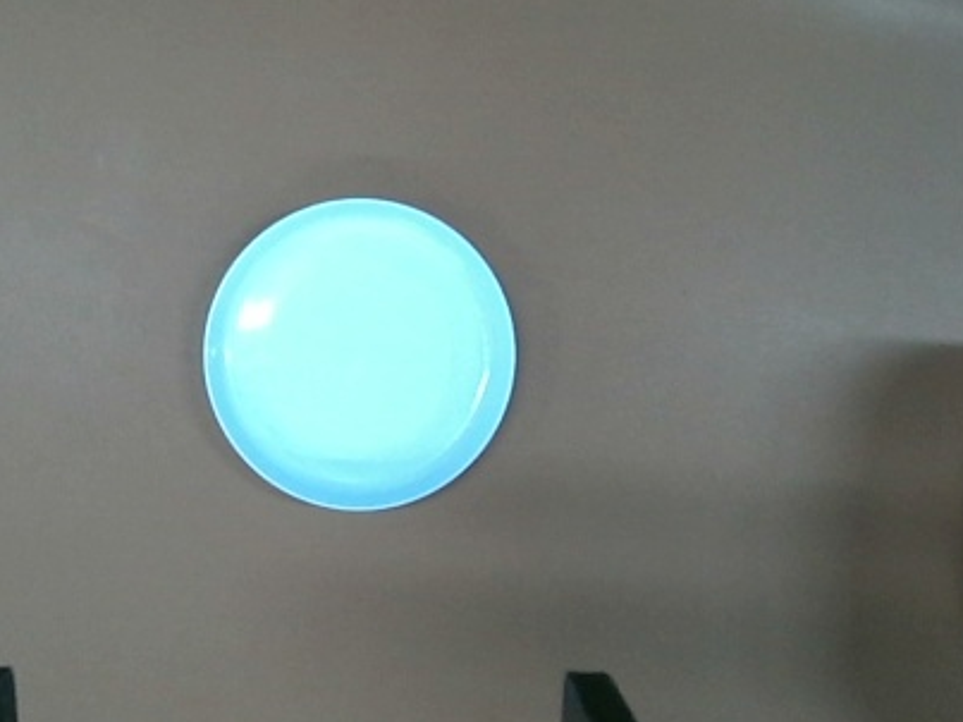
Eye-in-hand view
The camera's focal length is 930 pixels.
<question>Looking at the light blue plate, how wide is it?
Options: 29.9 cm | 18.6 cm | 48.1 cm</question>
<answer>18.6 cm</answer>
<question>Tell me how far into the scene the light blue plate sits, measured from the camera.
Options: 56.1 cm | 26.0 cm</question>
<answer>56.1 cm</answer>
